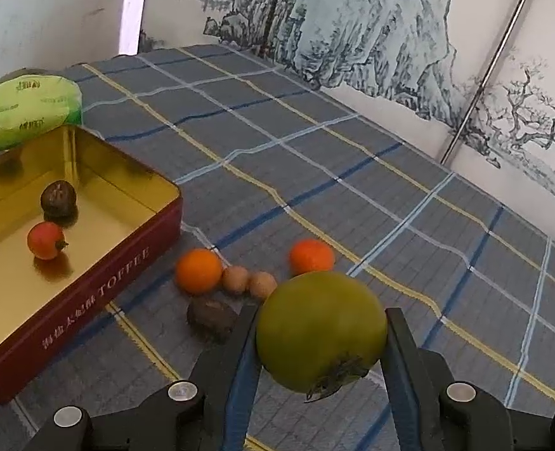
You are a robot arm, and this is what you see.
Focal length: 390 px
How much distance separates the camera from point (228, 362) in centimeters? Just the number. 9.2
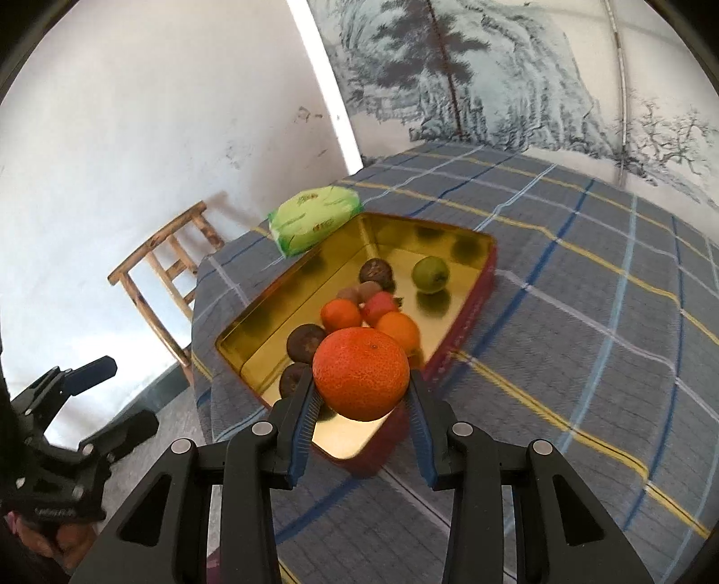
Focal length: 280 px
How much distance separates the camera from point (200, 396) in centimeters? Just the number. 27.6
